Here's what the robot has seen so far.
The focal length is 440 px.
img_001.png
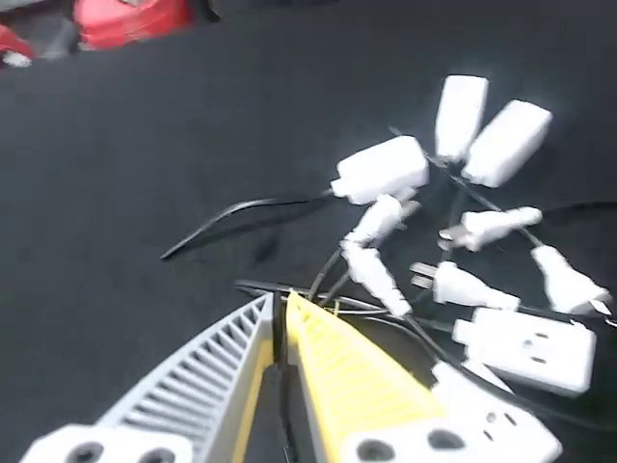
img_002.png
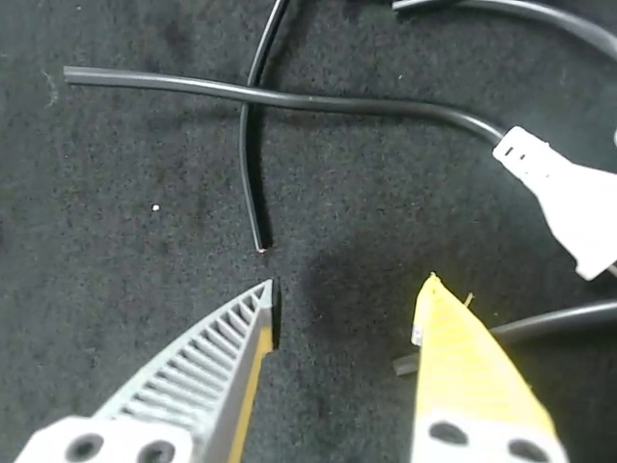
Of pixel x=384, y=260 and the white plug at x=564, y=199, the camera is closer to the white plug at x=564, y=199.
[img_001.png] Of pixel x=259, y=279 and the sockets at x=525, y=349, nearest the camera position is the sockets at x=525, y=349.
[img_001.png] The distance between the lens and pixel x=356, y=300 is 240 mm.
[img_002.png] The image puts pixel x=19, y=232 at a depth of 165 mm.
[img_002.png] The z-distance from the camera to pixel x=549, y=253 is 116 mm.
